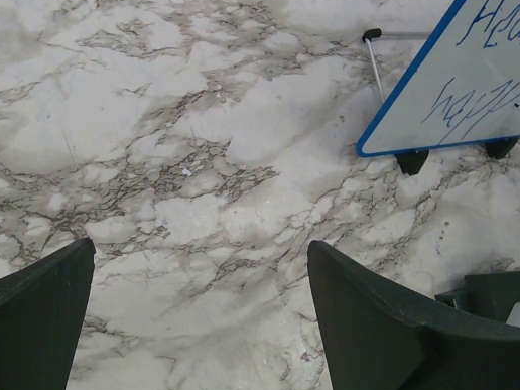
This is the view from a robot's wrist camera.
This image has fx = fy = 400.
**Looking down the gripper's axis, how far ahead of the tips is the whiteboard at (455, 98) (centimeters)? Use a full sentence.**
In the pointing direction, the distance still to close between the jaws and the whiteboard at (455, 98) is 22.2 cm.

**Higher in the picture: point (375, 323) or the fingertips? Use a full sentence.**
The fingertips are higher in the picture.

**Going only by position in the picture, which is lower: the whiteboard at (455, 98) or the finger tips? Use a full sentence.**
The finger tips are lower in the picture.

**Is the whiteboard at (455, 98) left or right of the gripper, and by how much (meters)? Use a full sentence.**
The left-right offset of the whiteboard at (455, 98) with respect to the end effector is 0.226 m right.

